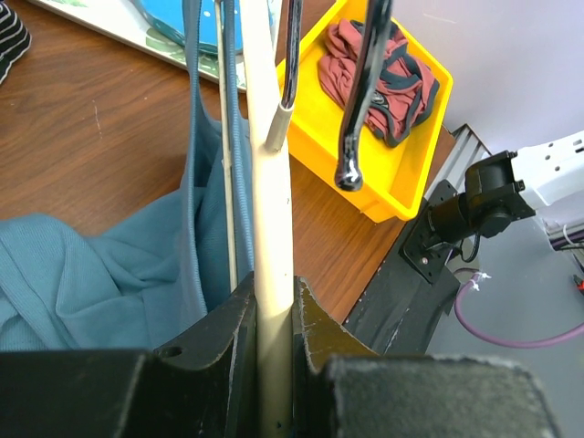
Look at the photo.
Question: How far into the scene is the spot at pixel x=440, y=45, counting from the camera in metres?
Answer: Estimated at 0.666 m.

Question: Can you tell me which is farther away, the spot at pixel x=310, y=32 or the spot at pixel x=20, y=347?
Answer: It would be the spot at pixel x=310, y=32.

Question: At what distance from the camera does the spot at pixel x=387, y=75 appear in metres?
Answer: Somewhere near 0.574 m.

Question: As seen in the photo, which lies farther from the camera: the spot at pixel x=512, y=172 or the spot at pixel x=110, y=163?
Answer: The farther one is the spot at pixel x=512, y=172.

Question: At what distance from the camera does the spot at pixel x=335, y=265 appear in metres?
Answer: The depth is 0.435 m.

